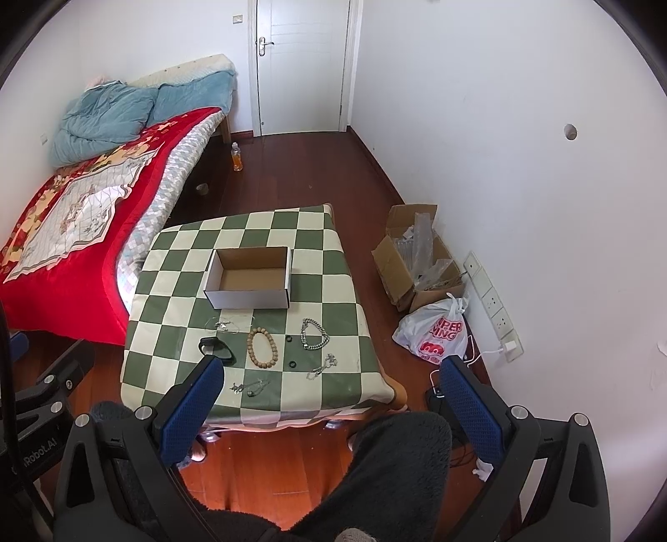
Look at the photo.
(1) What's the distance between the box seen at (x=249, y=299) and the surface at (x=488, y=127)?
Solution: approximately 35.7 in
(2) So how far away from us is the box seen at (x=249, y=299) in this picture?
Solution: approximately 19.7 in
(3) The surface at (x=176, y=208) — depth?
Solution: approximately 55.0 in
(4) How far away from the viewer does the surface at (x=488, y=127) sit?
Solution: approximately 24.9 in
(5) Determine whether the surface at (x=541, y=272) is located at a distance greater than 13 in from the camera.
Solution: yes
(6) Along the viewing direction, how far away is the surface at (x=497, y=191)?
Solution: approximately 26.8 in
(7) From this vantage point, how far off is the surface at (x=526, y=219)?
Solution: approximately 22.9 in
